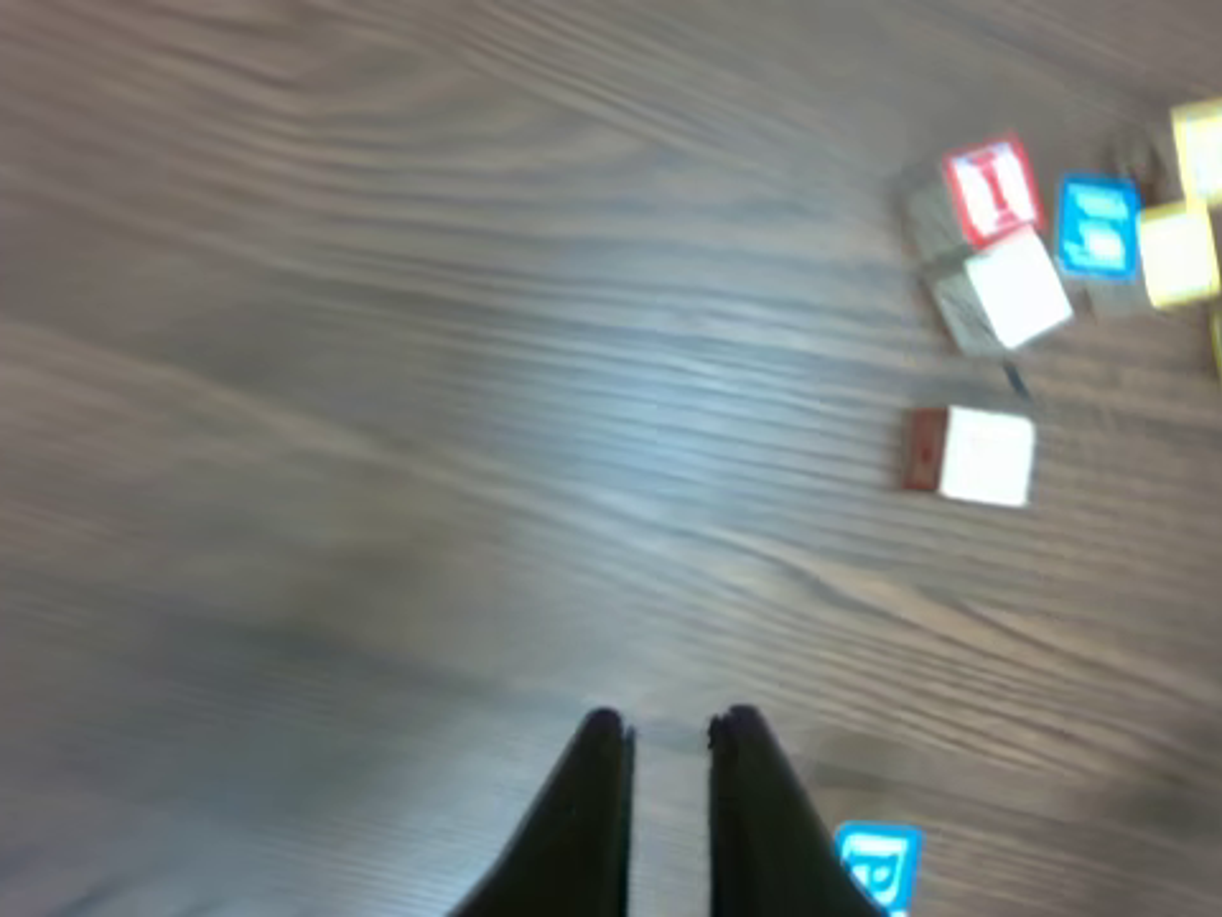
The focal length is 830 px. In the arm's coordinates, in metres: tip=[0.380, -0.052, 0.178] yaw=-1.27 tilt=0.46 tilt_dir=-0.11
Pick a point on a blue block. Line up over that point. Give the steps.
Blue block: at (1101, 205)
Where the gripper would land: (547, 540)
Gap right in the picture: about 0.184 m
Gap up in the picture: about 0.116 m
Picture right, in the arm's axes = (cos(yaw), sin(yaw)) = (cos(-1.27), sin(-1.27)) = (0.296, -0.955)
Picture up, in the arm's axes = (-sin(yaw), cos(yaw)) = (0.955, 0.296)
Move = gap right * picture right + gap up * picture up = 0.184 * (0.296, -0.955) + 0.116 * (0.955, 0.296) = (0.165, -0.141) m
Goal = tip + move = (0.380, -0.052) + (0.165, -0.141) = (0.545, -0.193) m
Distance to move = sqrt(0.165^2 + (-0.141)^2) = 0.217 m
Already lined up (within 0.02 m)? 0.217 >= 0.02, so no
